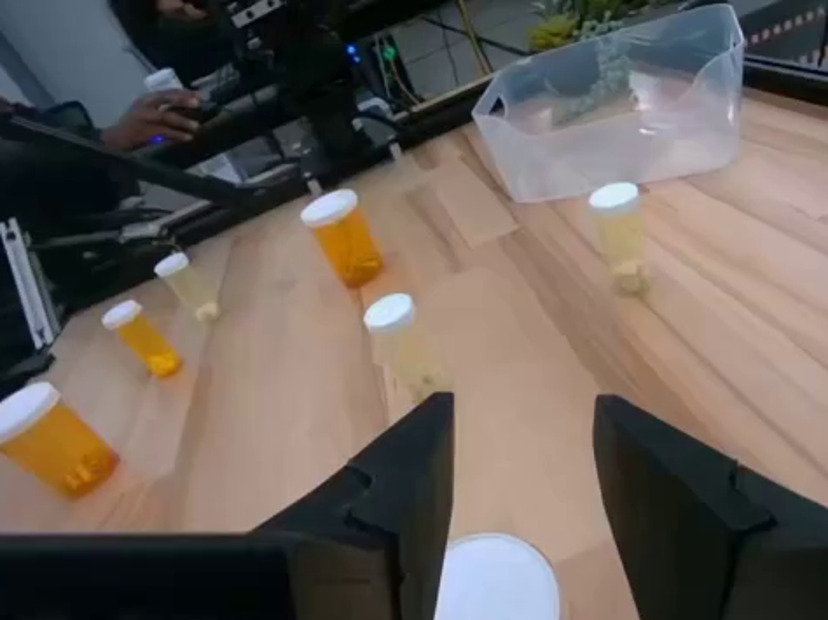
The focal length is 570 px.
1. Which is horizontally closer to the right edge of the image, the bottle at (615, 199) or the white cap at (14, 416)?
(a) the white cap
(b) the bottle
b
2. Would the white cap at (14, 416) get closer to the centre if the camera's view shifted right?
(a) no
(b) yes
a
